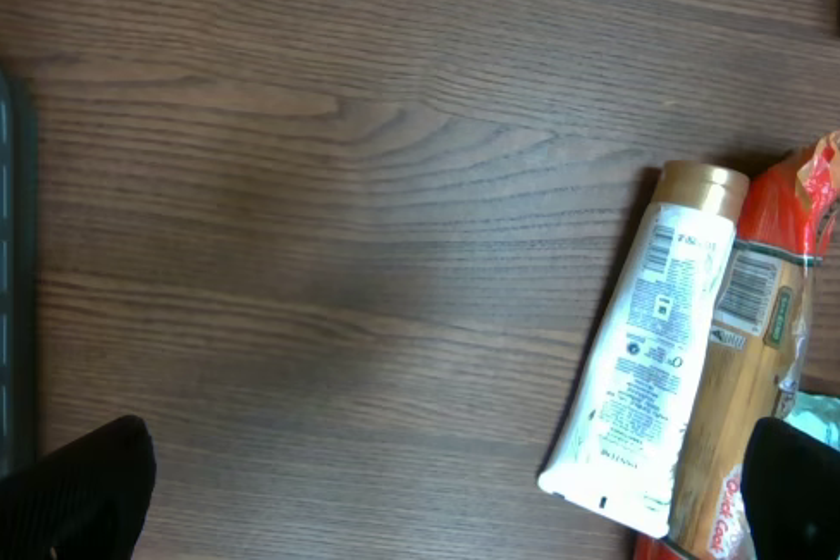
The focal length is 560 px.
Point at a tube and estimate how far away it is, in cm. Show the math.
Position in the image: (606, 471)
Endpoints: (599, 514), (736, 172)
Apparent span = sqrt((736 - 599)^2 + (514 - 172)^2) = 368 px
Physical span ≈ 21.5 cm
Distance = focal length * physical span / apparent span = 560 * 21.5 / 368 = 32.7 cm
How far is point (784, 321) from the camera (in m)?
0.298
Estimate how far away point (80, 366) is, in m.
0.324
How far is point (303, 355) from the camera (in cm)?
33.5
